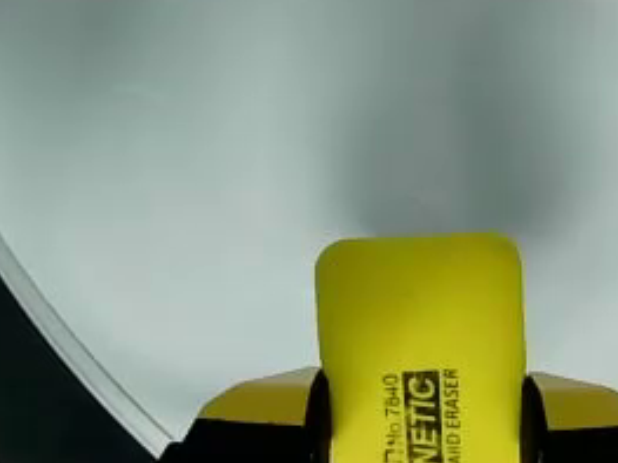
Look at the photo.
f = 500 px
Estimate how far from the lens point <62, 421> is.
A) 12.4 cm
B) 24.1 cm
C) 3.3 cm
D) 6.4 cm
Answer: B
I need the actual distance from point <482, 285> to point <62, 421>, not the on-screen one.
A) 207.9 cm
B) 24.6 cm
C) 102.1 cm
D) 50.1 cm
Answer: B
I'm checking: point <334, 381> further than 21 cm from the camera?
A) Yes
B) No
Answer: B
